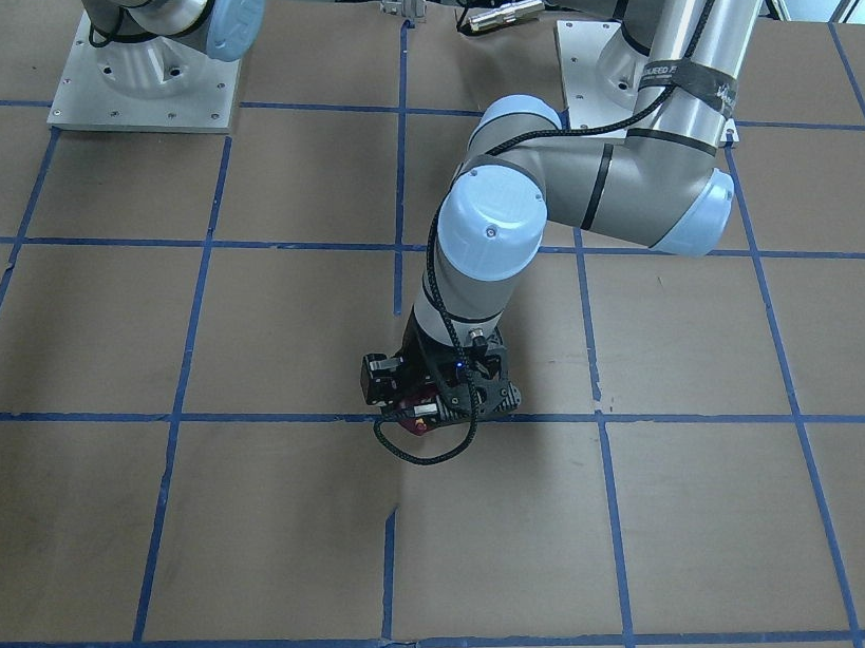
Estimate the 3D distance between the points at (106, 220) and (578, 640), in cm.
77.6
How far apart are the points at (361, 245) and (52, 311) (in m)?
0.39
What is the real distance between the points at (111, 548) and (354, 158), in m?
0.58
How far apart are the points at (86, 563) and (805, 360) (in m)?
0.85
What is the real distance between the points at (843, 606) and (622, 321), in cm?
39.0
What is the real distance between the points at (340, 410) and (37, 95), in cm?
68.3
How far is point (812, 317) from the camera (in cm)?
94.7
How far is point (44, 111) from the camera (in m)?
1.06
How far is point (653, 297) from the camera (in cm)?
94.8
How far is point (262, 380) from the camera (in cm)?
87.0
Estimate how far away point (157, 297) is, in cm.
91.5
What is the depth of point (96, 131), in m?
1.04
